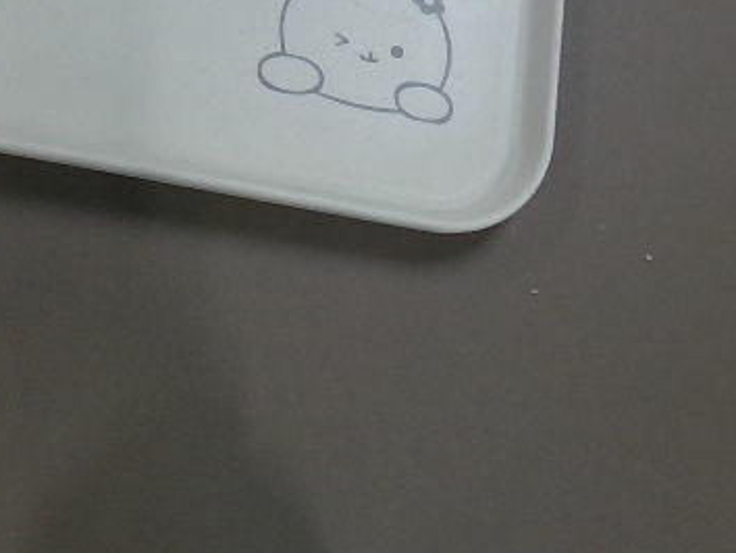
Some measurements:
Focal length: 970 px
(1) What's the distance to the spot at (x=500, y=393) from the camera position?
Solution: I'd say 28.6 centimeters.
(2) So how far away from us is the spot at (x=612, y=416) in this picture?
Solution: Somewhere near 29.5 centimeters.
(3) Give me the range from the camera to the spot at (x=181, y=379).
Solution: 26.0 centimeters.
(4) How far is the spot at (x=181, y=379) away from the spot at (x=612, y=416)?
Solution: approx 13.0 centimeters
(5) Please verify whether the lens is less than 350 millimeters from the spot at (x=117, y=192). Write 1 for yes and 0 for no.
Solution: 1
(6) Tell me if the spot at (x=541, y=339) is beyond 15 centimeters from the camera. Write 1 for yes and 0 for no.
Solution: 1
